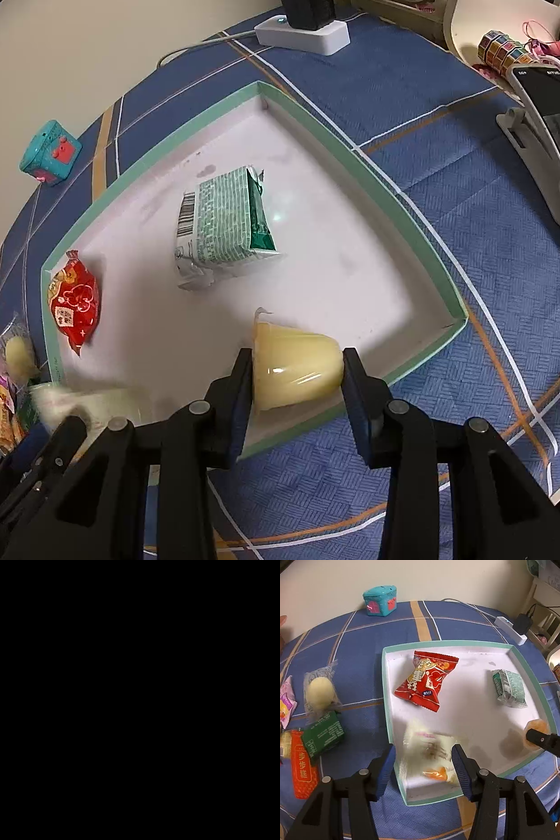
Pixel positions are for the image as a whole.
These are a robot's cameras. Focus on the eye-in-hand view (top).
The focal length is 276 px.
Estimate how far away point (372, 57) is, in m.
0.203
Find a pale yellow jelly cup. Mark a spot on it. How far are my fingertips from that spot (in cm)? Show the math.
Where the fingertips would meet: pixel (296, 360), depth ≈ 12.9 cm
Pale yellow jelly cup: pixel (296, 367), depth ≈ 10.4 cm
Forward = object depth - fingertip depth = 10.4 - 12.9 = -2.5 cm
Right of the fingertips ≈ 0.0 cm
Down from the fingertips ≈ -0.4 cm
Straight-line distance = √(forward² + right² + down²) = √((-2.5)² + 0.0² + (-0.4)²) = 2.5 cm
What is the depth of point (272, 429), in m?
0.141
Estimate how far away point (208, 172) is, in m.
0.201
